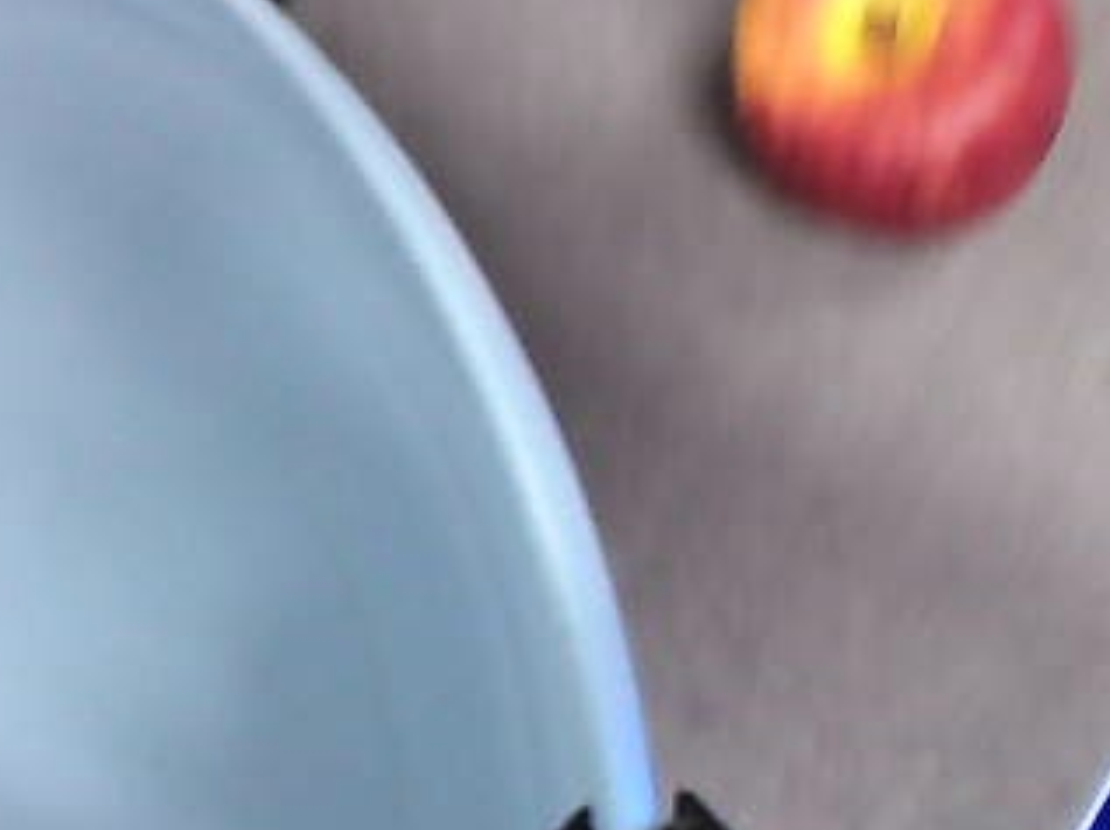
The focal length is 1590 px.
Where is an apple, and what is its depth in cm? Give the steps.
Location: (901, 26)
Edge pixels: (733, 42), (1069, 42)
Span in the image = 1069 - 733 = 336 px
Physical span ≈ 7.2 cm
Depth = focal length × physical span / span in the image = 1590 × 7.2 / 336 = 34.1 cm
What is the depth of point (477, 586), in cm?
14.7
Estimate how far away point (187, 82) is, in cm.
15.2
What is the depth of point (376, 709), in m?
0.161
